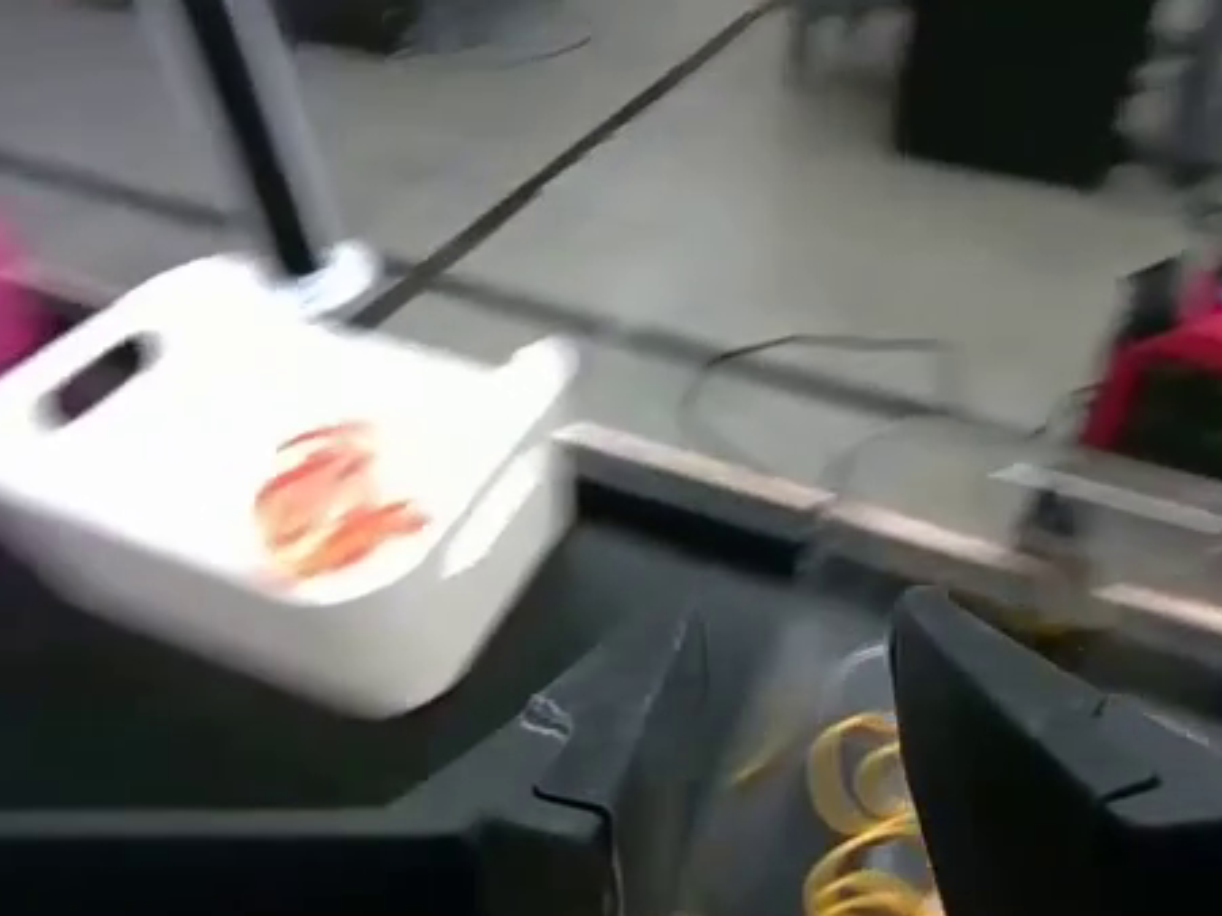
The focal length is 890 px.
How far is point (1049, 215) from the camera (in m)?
2.25
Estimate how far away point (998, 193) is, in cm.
232.1
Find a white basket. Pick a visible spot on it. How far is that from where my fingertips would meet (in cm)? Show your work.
Where the fingertips would meet: at (813, 631), depth ≈ 10.9 cm
White basket: at (163, 556), depth ≈ 28.2 cm
Ahead = object depth - fingertip depth = 28.2 - 10.9 = 17.3 cm
Right of the fingertips ≈ -19.2 cm
Down from the fingertips ≈ 0.6 cm
Distance = sqrt(ahead^2 + right^2 + down^2) = sqrt(17.3^2 + (-19.2)^2 + 0.6^2) = 25.9 cm
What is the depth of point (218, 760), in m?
0.31
